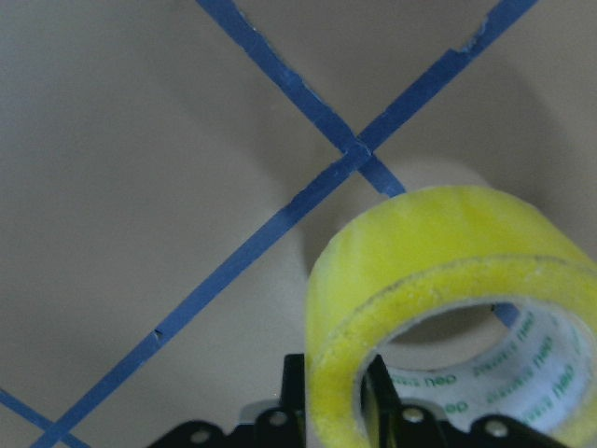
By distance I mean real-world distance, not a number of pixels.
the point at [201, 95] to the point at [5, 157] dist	9.3 cm.
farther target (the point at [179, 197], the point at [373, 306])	The point at [179, 197].
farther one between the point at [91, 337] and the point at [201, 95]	The point at [91, 337].
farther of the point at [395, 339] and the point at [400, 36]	The point at [395, 339].
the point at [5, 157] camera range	19.0 cm.
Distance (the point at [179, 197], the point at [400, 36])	11.5 cm.
